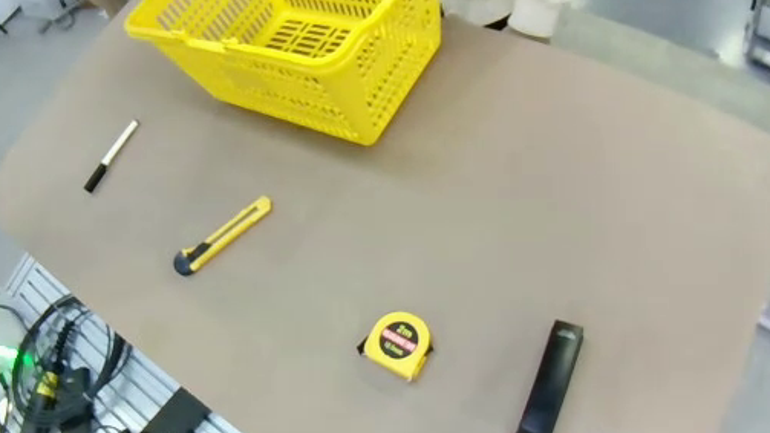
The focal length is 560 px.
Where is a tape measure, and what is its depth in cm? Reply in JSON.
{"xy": [398, 341], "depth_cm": 53.5}
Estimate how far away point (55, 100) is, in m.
0.957
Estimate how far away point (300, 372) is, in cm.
58.2
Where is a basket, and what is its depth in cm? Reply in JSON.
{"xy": [303, 19], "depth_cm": 77.9}
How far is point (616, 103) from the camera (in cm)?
57.3
